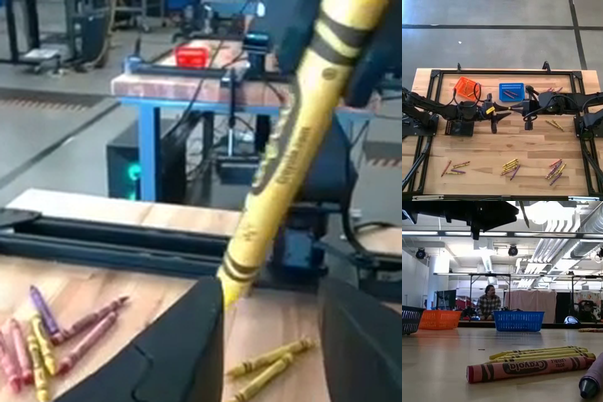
- front-most of the spot at pixel 55,169, the spot at pixel 244,65: the spot at pixel 244,65
- straight-line distance the spot at pixel 311,64 to the spot at pixel 331,340: 5 cm
- measured depth of the spot at pixel 311,64: 9 cm
- real distance the spot at pixel 337,240 to the spot at pixel 244,65: 125 cm
- Euclidean distance the spot at pixel 55,169 to the spot at pixel 167,154: 160 cm
- farther from camera (the spot at pixel 331,340 vs the spot at pixel 87,109): the spot at pixel 87,109
- viewer distance to the spot at pixel 337,240: 57 cm
